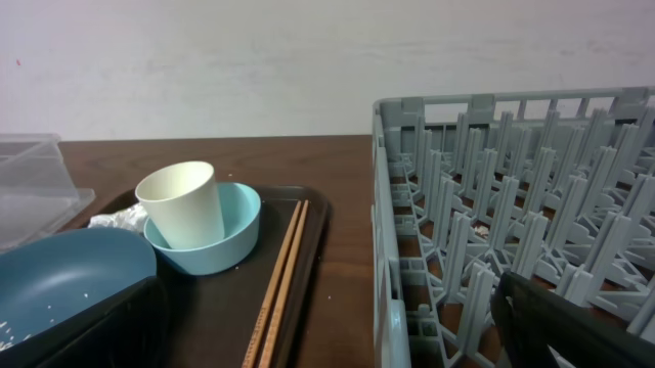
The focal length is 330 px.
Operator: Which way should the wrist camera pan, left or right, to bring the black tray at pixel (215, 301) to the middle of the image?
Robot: Left
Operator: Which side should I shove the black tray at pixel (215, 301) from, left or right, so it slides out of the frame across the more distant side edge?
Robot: Left
